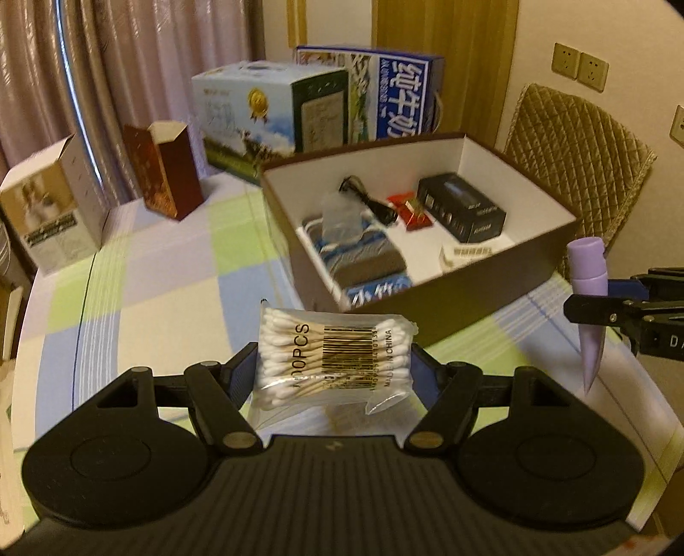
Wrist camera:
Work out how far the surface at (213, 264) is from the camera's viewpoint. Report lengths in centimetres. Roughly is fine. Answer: 42
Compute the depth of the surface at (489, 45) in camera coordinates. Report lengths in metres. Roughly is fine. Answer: 0.63
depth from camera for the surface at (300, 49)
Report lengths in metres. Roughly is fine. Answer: 0.52
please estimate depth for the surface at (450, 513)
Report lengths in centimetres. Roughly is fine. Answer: 4
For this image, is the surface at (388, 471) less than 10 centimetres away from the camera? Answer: yep
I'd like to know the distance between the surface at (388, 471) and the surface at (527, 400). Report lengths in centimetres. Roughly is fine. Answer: 4
